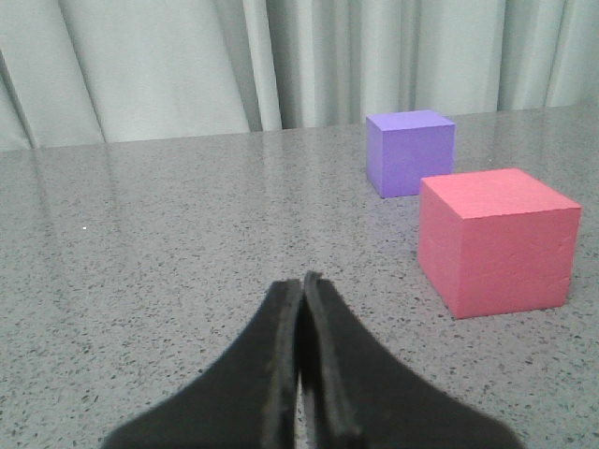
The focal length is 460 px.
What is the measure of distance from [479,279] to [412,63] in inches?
19.63

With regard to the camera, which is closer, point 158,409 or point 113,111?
point 158,409

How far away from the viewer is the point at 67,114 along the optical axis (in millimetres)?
608

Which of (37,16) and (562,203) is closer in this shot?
(562,203)

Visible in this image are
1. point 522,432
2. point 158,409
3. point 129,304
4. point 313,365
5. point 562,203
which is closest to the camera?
point 158,409

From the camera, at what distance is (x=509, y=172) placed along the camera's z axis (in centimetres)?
27.2

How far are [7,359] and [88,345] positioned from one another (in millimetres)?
40

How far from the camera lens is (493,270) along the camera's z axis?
9.14 inches

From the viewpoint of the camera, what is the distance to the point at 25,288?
0.982 ft

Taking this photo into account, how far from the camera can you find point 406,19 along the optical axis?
632 mm

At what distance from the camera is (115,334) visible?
24.9cm

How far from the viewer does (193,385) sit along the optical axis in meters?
0.07

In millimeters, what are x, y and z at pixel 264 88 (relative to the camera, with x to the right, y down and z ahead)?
(-49, -157, 625)

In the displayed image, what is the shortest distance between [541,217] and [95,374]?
0.23 m

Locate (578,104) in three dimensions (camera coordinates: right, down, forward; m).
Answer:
(0.394, -0.141, 0.655)

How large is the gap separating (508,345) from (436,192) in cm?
8.4

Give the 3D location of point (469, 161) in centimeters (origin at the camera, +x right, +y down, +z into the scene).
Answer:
(17.2, -4.3, 46.8)

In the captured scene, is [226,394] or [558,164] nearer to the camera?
[226,394]

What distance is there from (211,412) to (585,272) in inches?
10.92

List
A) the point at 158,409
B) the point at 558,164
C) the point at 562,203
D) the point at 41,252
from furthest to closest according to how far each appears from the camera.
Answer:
the point at 558,164 → the point at 41,252 → the point at 562,203 → the point at 158,409

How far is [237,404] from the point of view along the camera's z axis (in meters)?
0.06

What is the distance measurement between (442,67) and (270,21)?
0.24 metres

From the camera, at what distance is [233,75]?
0.62 metres
